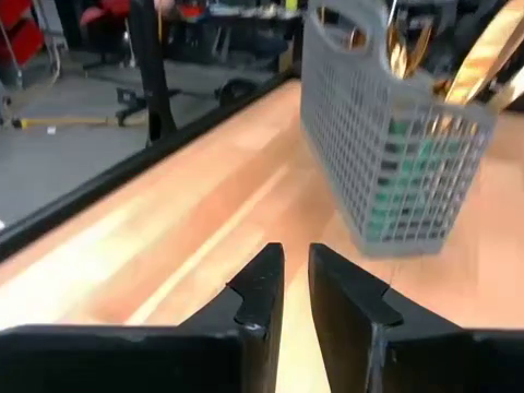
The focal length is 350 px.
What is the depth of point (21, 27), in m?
3.46
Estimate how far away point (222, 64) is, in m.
3.64
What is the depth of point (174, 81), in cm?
368.6
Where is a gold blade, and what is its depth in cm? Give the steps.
Pixel: (507, 31)
Opposite edges: (478, 38), (507, 60)
Apparent size = sqrt((507 - 478)**2 + (60 - 38)**2) = 36 px
True size ~ 3.1 cm
Distance = focal length * true size / apparent size = 350 * 3.1 / 36 = 30.1 cm
